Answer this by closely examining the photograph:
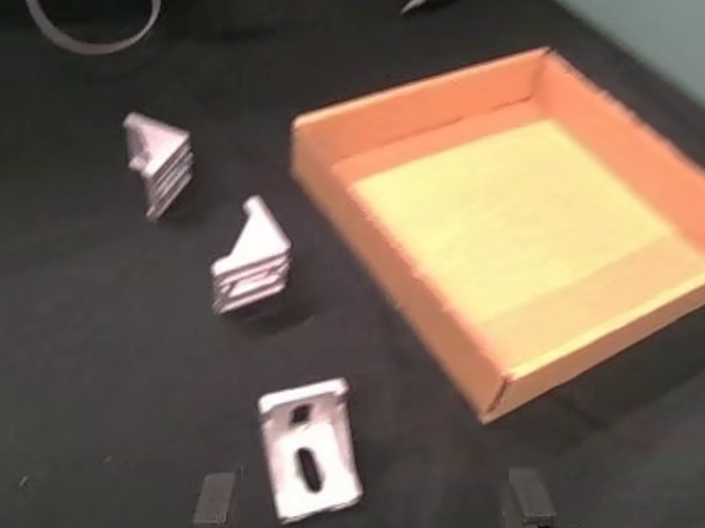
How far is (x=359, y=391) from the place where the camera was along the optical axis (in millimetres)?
324

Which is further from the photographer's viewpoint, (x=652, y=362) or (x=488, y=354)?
(x=652, y=362)

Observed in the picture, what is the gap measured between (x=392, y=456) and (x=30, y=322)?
0.19m

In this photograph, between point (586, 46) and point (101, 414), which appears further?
point (586, 46)

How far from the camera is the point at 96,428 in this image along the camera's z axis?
0.965ft

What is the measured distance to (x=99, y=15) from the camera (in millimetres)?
505

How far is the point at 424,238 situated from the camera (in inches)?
15.48

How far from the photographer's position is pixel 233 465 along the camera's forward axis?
29.2cm

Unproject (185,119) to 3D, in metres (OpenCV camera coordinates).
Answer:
(-0.113, -0.097, 0.438)

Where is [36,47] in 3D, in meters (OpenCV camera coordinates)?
(-0.232, -0.158, 0.471)

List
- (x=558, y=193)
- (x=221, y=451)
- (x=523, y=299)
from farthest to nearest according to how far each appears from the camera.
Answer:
(x=558, y=193), (x=523, y=299), (x=221, y=451)

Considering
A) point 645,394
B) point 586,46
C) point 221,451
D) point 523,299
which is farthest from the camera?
point 586,46

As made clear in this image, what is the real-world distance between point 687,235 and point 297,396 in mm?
287

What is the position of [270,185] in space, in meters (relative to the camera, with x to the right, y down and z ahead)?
(-0.051, -0.049, 0.409)

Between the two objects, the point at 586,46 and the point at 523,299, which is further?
the point at 586,46

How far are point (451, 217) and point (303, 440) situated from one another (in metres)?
0.18

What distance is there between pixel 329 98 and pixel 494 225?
0.15 m

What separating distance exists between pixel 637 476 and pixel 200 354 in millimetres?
217

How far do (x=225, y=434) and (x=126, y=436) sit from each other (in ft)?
0.15

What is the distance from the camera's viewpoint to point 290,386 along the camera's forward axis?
0.32 meters

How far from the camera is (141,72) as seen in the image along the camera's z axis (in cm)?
46.6

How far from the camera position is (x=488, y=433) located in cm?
31.9

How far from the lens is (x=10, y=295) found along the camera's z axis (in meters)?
0.33
